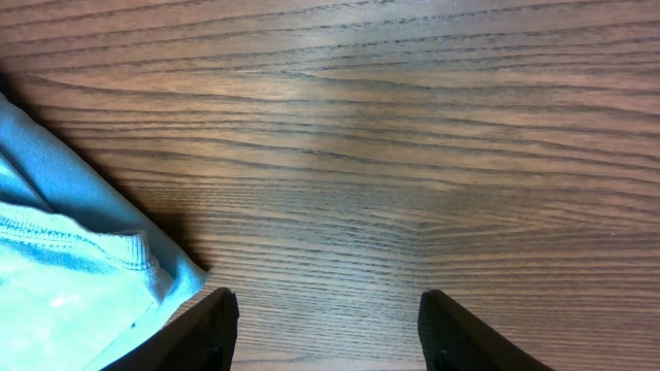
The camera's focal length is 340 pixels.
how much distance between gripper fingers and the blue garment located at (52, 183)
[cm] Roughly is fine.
15 centimetres
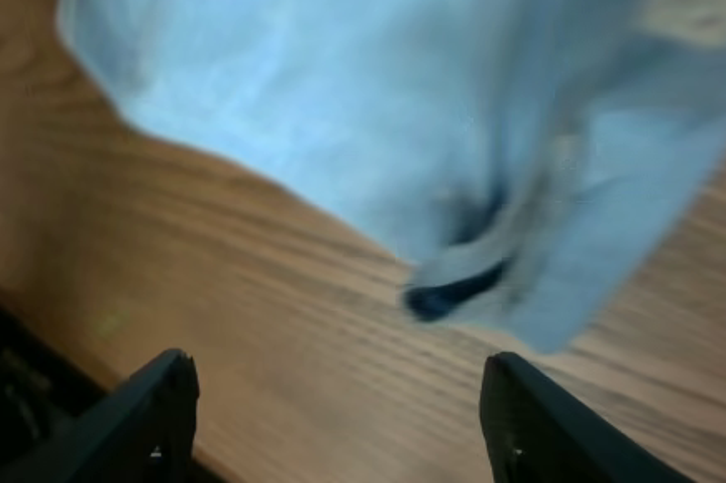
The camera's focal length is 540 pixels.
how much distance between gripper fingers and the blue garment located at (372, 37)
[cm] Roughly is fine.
13 centimetres
